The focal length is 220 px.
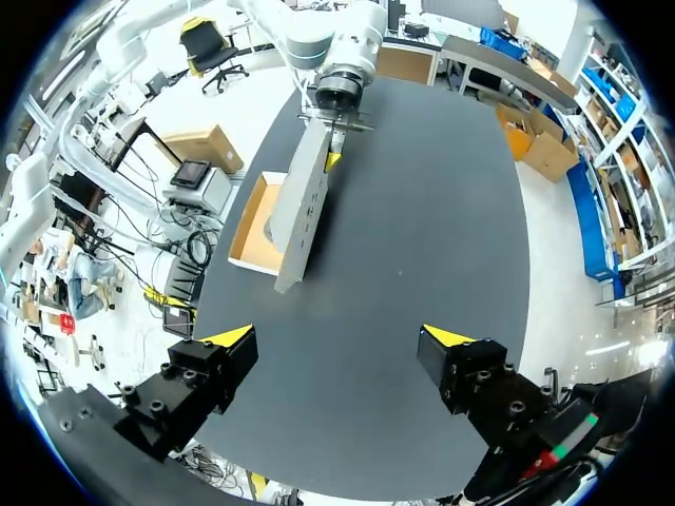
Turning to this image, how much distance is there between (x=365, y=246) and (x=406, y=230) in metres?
0.087

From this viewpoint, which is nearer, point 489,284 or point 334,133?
point 334,133

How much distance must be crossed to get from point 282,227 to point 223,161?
1.354m

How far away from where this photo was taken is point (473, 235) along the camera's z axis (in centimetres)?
40.1

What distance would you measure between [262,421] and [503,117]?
7.587 feet

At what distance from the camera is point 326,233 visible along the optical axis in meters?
0.423

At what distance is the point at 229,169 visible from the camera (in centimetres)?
131.6

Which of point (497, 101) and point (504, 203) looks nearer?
point (504, 203)

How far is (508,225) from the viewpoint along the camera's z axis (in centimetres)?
40.2

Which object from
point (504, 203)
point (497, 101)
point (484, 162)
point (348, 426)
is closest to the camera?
point (348, 426)

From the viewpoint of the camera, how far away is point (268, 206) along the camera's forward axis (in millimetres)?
451

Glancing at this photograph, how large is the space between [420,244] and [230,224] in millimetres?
400

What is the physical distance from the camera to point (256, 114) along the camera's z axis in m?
1.629

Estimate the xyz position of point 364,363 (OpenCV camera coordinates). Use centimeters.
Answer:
(4.2, 18.9, 35.0)

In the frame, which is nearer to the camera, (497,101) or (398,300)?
(398,300)

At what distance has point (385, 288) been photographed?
0.385m

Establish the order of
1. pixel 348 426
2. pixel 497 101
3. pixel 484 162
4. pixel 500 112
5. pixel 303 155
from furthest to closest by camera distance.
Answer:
pixel 497 101, pixel 500 112, pixel 484 162, pixel 348 426, pixel 303 155

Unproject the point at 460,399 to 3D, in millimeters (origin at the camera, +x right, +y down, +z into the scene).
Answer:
(45, 54, 60)

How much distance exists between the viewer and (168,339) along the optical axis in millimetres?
1109

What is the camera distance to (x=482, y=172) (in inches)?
17.58

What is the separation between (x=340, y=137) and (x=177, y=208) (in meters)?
1.262

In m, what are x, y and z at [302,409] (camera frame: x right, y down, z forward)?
(-0.069, 0.284, 0.329)

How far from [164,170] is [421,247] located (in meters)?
2.337
